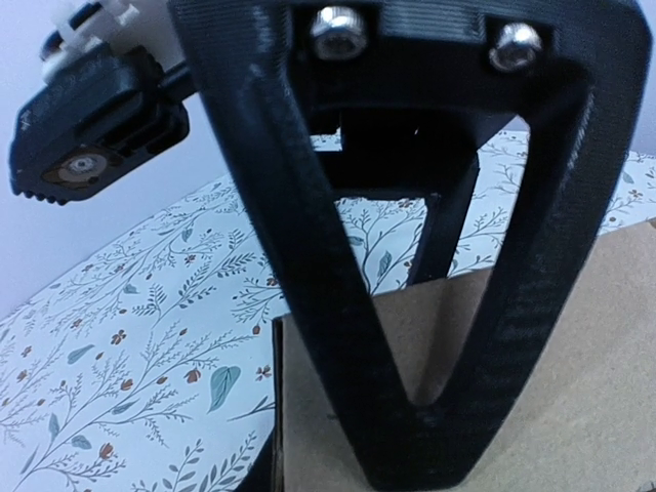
Give me the difference in range between point (98, 171) and point (533, 301), the first being farther. Measure in mm.
48 mm

How far does point (190, 398) lie from the point of view of this shot, in mm?
185 mm

Estimate the distance between the camera and point (72, 35). Measure in mm.
65 mm

point (160, 100) vs point (26, 233), which is further away
point (26, 233)

What is the depth value of point (131, 234), in mm?
430 mm

Could you work out the distance between point (131, 234) and point (533, 301), in mm?
489 mm

